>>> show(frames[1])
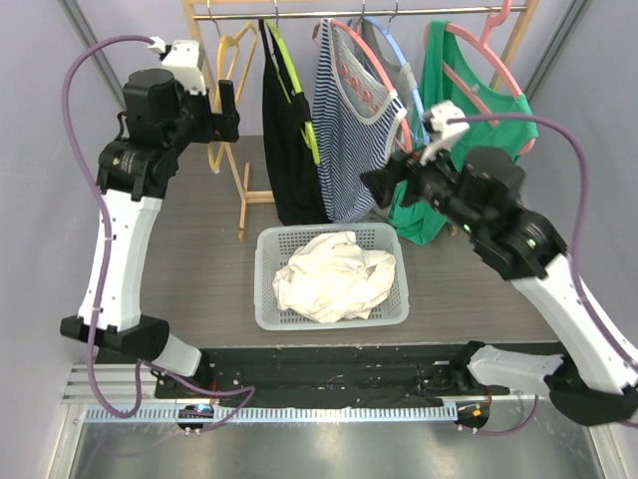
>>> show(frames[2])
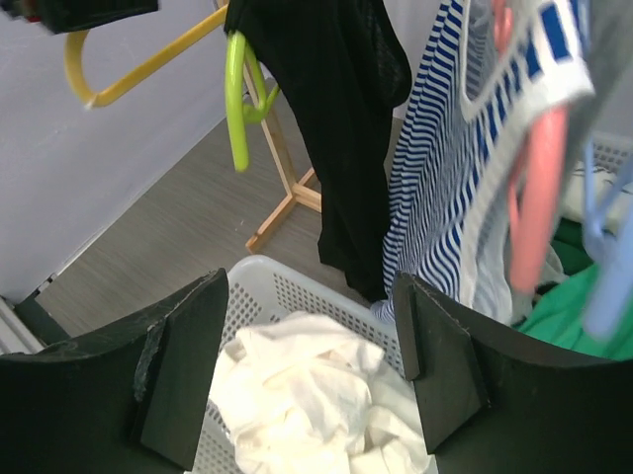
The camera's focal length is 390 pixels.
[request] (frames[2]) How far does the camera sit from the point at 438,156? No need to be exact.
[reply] The z-distance from the camera to the point at 438,156 is 33 cm.
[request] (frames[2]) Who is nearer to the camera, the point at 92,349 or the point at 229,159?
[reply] Out of the point at 92,349 and the point at 229,159, closest to the camera is the point at 92,349.
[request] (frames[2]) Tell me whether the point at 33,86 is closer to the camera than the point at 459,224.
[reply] no
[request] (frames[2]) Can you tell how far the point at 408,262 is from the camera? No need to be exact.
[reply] The range from the camera to the point at 408,262 is 42 cm.
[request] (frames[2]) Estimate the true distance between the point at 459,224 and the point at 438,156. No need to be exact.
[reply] The actual distance between the point at 459,224 and the point at 438,156 is close to 12 cm.
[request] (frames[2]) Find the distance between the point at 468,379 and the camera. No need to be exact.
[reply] The z-distance from the camera to the point at 468,379 is 8 cm.
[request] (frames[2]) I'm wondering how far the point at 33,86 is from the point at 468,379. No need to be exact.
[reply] The point at 468,379 and the point at 33,86 sit about 79 cm from each other.
